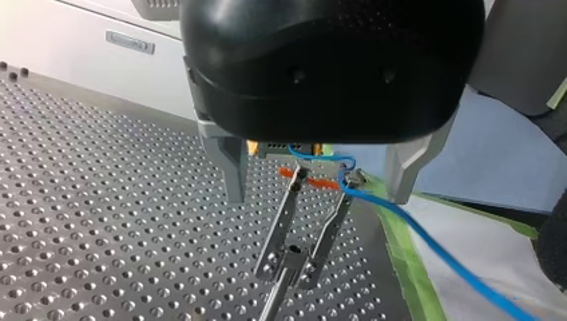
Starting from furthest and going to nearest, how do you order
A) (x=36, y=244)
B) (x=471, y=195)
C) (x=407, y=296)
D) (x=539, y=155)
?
(x=539, y=155) → (x=471, y=195) → (x=407, y=296) → (x=36, y=244)

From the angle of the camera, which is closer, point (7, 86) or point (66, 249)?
point (66, 249)

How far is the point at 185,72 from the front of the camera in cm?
107.2

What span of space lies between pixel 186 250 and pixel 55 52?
905 millimetres

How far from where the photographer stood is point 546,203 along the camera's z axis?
764 millimetres

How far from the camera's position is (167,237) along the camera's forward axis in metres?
0.368

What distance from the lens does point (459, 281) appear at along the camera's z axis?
18.79 inches

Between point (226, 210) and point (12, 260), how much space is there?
0.653 feet

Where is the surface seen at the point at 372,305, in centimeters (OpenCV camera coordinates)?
(7.8, 12.3, 37.9)

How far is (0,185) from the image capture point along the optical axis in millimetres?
358

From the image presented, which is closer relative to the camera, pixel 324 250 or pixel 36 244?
pixel 324 250

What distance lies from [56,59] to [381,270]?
0.990 metres

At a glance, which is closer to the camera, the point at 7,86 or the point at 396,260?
the point at 396,260

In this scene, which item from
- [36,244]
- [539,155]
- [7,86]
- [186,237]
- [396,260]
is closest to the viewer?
[36,244]

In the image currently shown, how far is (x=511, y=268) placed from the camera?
1.906ft

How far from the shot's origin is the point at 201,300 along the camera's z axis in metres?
0.315

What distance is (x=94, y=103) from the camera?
575 mm

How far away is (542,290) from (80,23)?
109.9cm

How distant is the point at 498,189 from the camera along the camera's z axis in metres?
0.771

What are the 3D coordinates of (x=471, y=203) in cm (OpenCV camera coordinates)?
(33.4, 5.6, 74.4)

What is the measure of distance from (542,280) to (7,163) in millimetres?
699

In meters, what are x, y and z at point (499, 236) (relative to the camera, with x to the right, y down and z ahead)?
(0.341, 0.101, 0.659)

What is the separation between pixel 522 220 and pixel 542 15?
62.7 centimetres
